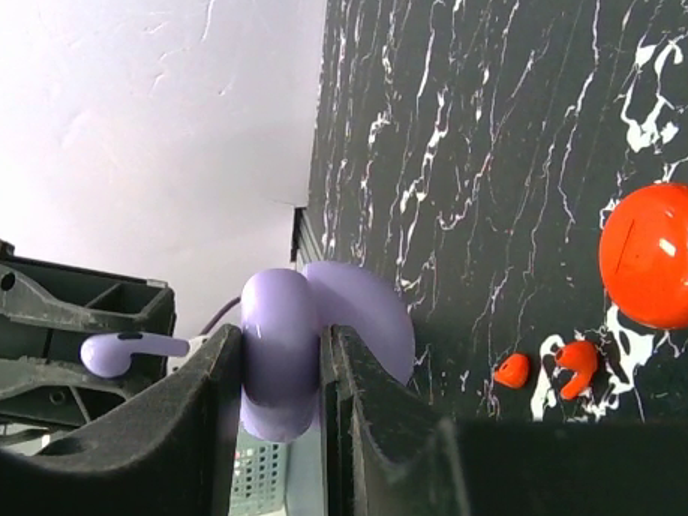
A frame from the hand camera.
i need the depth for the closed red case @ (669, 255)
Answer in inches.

7.5 in

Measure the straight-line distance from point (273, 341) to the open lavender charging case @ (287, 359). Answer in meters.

0.005 m

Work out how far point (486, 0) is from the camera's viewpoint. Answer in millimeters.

347 mm

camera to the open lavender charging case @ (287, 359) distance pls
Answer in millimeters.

143 mm

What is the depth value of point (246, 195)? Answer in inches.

33.8 in

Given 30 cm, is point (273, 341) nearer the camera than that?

Yes

